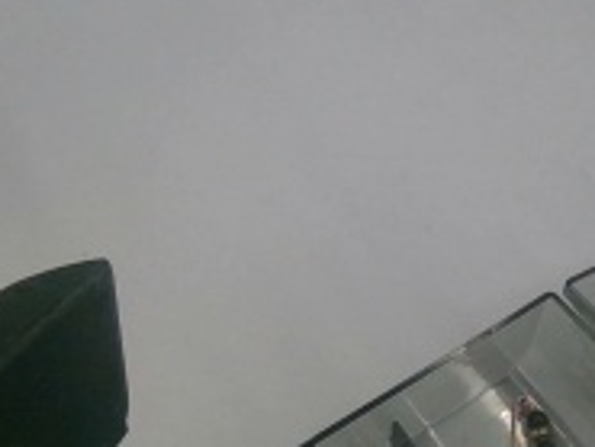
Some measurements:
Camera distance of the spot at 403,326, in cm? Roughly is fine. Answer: 26 centimeters
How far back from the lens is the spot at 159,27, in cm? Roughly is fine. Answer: 39 centimeters
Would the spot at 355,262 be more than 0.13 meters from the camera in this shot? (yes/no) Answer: yes
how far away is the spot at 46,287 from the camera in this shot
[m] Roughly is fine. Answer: 0.08 meters
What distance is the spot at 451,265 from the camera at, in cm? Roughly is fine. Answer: 28 centimeters
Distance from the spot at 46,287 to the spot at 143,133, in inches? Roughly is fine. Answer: 10 inches
